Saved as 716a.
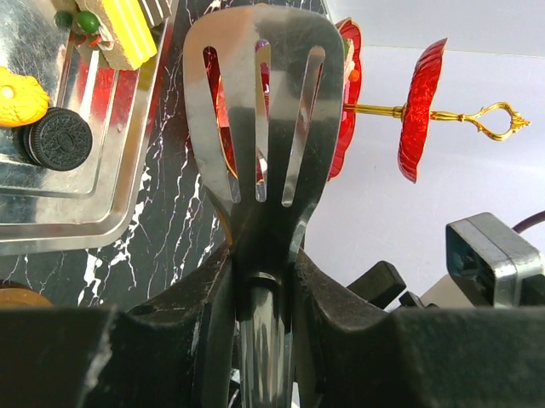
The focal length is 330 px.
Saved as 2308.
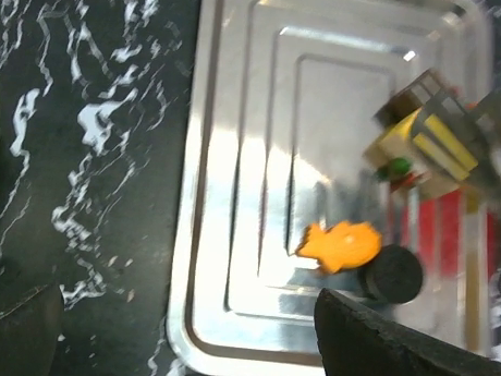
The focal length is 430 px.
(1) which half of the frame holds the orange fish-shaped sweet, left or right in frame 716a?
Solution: left
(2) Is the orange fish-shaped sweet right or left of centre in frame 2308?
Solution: right
